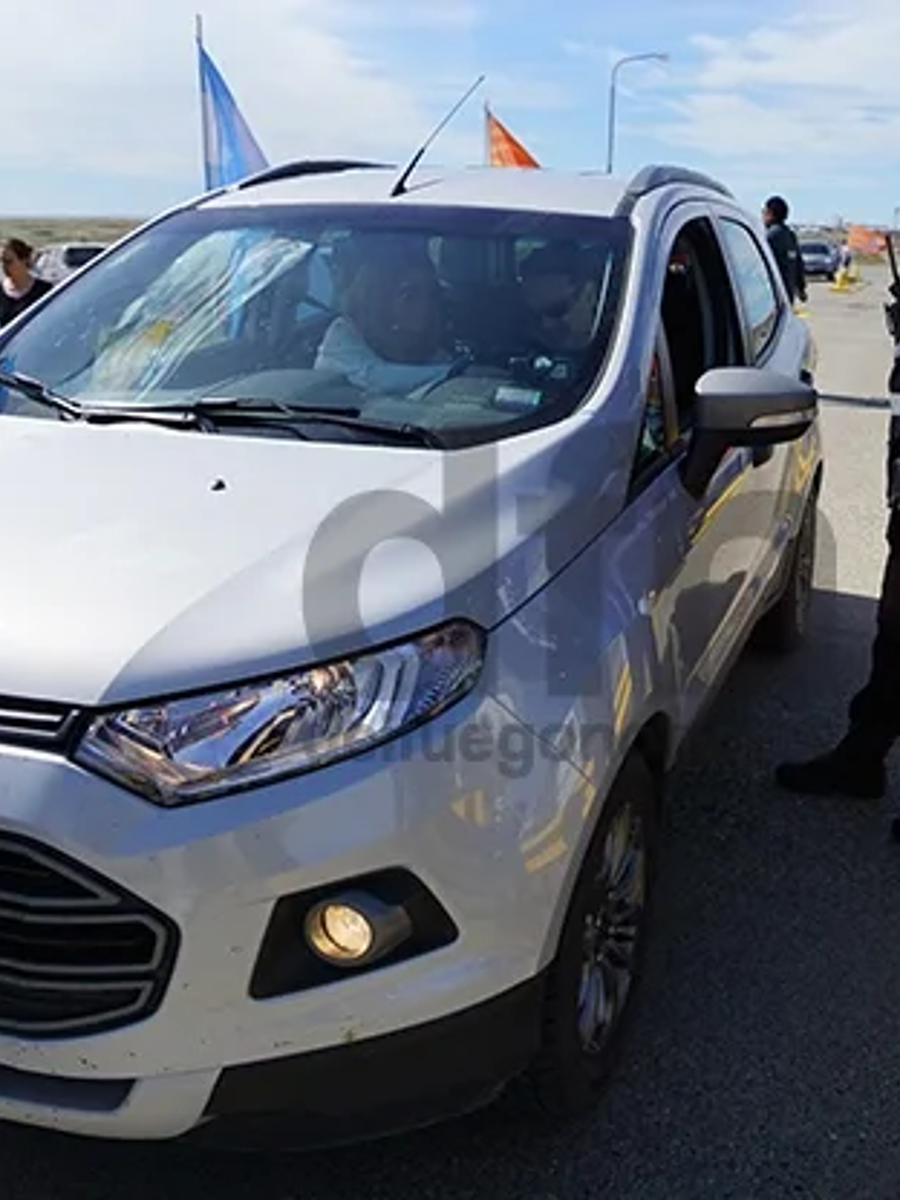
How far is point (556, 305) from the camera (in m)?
3.11
